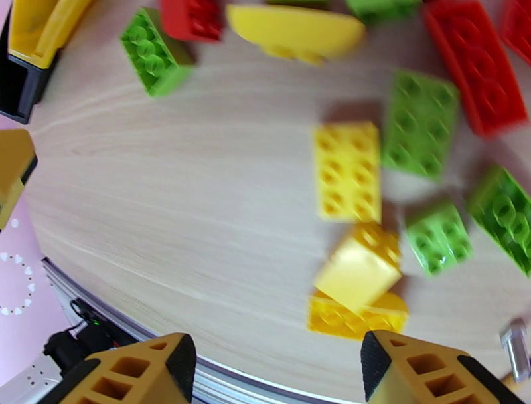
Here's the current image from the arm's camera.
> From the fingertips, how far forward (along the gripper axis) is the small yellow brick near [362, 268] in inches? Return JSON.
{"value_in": 1.9}
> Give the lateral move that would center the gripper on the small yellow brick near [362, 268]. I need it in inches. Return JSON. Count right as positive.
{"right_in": 1.6}
